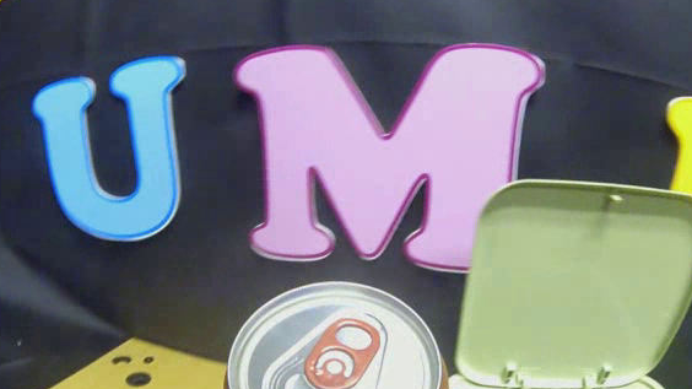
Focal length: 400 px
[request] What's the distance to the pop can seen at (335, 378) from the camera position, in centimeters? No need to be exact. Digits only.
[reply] 8
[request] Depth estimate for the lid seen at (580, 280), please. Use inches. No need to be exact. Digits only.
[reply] 10
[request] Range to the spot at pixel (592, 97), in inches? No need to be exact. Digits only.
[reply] 15
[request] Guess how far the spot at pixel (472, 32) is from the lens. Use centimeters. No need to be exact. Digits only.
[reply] 39
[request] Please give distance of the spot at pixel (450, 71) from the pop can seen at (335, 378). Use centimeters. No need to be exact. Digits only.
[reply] 40
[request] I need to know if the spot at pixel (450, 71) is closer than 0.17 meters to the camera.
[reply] no
